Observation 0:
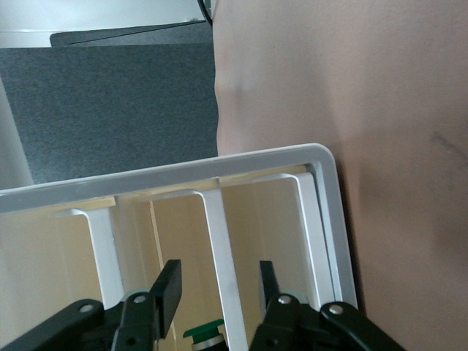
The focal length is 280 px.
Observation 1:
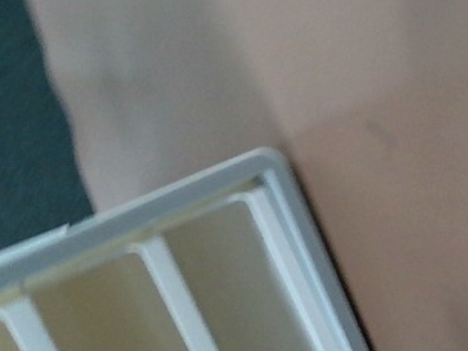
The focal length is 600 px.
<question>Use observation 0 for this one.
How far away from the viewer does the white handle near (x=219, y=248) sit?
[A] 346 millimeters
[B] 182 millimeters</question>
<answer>B</answer>
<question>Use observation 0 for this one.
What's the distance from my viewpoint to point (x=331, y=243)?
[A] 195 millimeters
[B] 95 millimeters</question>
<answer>A</answer>
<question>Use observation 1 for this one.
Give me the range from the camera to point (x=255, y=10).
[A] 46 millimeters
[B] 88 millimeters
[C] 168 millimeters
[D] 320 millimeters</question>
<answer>D</answer>
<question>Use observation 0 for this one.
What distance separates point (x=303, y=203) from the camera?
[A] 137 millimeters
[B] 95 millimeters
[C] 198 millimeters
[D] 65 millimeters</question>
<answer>C</answer>
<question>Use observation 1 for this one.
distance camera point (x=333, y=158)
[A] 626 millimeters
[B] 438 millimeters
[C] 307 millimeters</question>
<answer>C</answer>
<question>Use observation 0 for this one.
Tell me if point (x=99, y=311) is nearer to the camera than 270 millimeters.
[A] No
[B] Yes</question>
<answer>B</answer>
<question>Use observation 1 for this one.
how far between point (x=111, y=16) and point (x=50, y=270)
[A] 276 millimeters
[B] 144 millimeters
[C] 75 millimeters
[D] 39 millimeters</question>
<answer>A</answer>
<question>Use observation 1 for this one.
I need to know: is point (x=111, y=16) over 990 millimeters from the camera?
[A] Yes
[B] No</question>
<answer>B</answer>
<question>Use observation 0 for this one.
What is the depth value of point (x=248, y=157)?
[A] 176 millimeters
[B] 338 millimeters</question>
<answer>A</answer>
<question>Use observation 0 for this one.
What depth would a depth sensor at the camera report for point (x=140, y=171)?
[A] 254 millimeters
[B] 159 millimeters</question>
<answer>B</answer>
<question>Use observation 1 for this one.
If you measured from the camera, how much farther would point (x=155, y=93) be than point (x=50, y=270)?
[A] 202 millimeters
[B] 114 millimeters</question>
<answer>A</answer>
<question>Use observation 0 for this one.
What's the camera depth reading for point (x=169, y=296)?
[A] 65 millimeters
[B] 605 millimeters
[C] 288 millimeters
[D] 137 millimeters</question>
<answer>D</answer>
